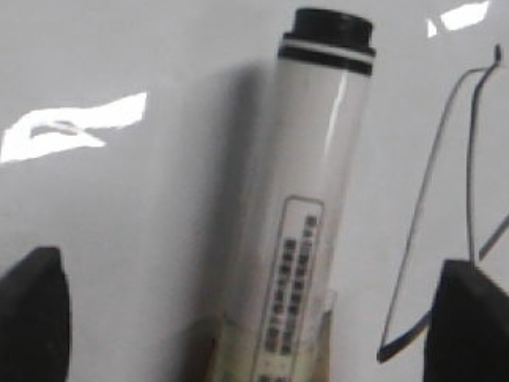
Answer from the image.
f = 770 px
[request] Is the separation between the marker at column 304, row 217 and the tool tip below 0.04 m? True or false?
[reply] true
